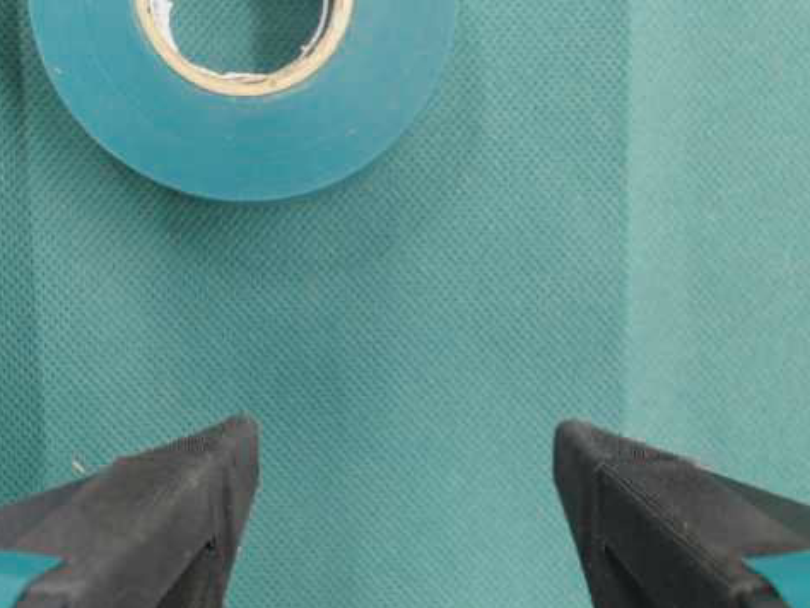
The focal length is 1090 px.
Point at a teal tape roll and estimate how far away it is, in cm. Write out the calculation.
Location: (281, 135)
Edge pixels: (64, 100), (426, 100)
Size in pixels = 426 - 64 = 362 px
Actual size ~ 6.0 cm
Depth = focal length * actual size / size in pixels = 1090 * 6.0 / 362 = 18.1 cm
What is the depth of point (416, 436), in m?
0.205
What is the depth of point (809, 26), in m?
0.201
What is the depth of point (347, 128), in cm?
18.0
